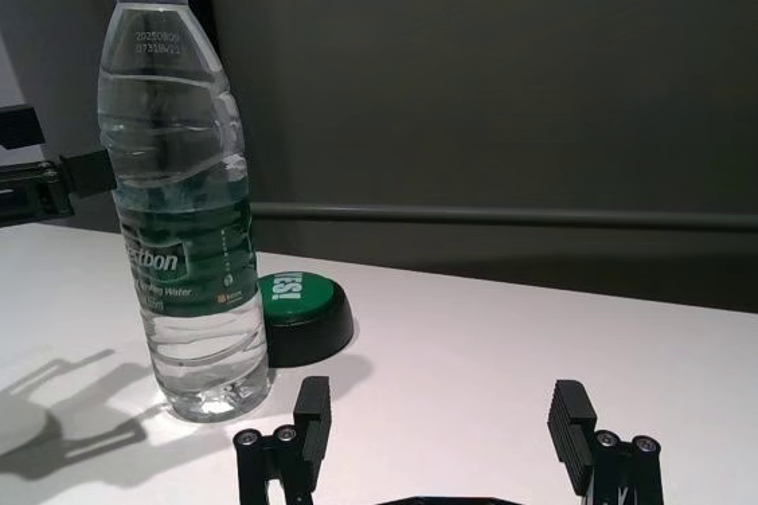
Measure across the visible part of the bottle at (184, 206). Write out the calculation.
Physical size ≈ 6.1 cm
Edge pixels: (119, 221), (249, 193)
Apparent size = √((249 - 119)² + (221 - 193)²) = 133 px
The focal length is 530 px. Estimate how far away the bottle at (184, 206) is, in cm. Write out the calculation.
Distance from the camera = focal length · physical size / apparent size = 530 · 6.1 / 133 = 24.3 cm
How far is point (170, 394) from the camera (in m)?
0.302
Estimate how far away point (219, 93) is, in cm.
23.6
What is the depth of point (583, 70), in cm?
78.3
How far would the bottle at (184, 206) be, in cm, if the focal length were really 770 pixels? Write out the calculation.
Distance from the camera = focal length · physical size / apparent size = 770 · 6.1 / 133 = 35.3 cm
